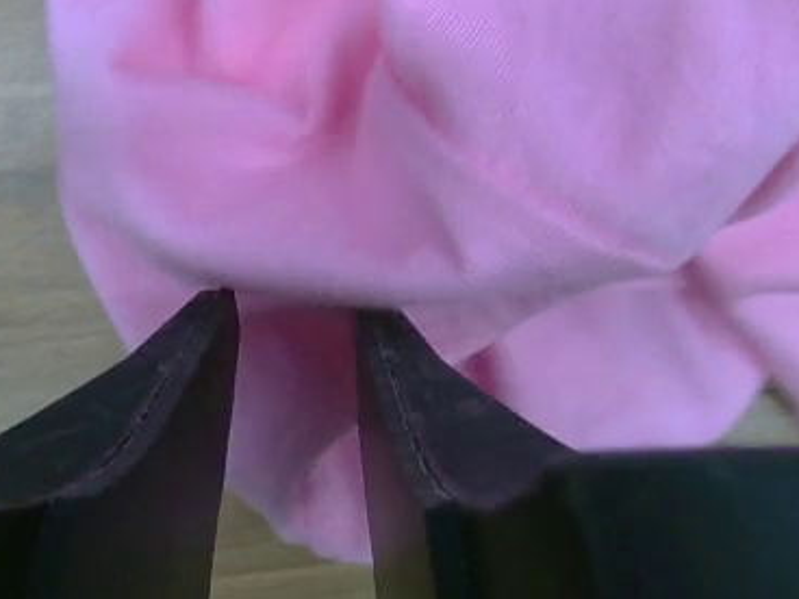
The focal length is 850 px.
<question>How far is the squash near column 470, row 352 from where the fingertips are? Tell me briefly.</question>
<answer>I can't answer that: there isn't a squash in the photo.</answer>
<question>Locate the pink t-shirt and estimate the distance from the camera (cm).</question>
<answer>column 604, row 9, 10cm</answer>
